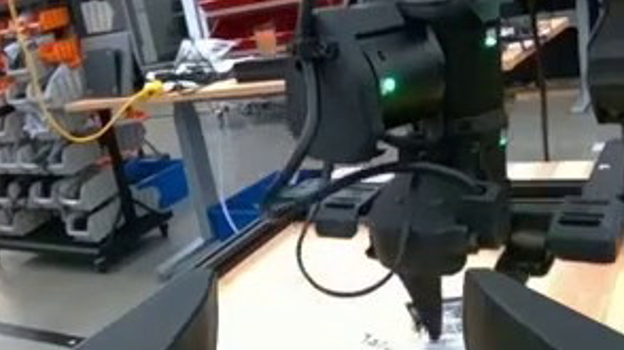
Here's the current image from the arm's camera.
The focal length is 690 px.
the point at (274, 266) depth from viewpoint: 65.5 cm
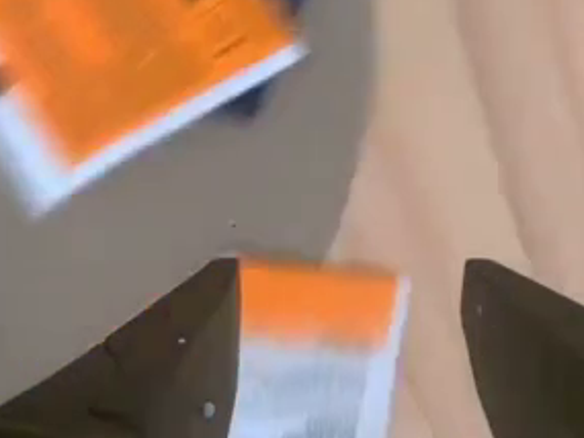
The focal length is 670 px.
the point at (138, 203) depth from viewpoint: 20.3 cm
